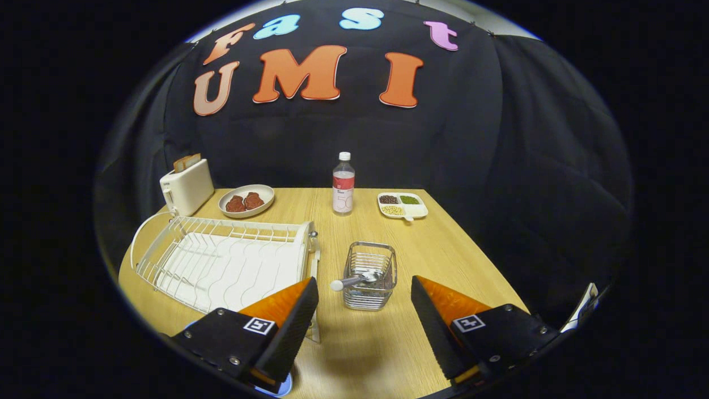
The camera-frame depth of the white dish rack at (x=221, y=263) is 28.6 cm.
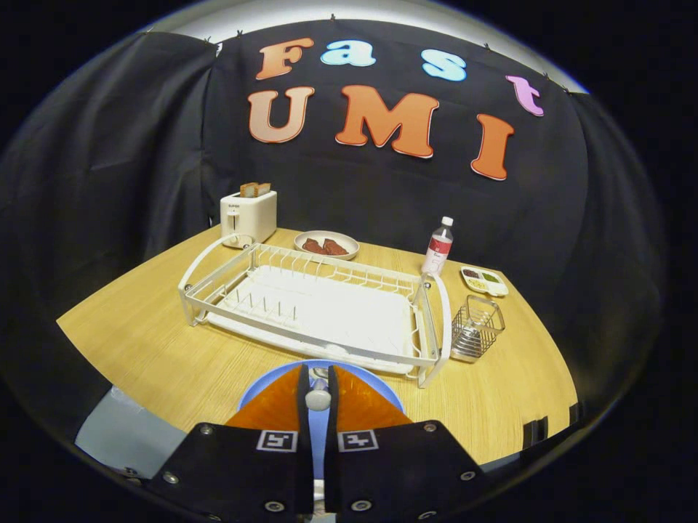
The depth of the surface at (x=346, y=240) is 75.3 cm.
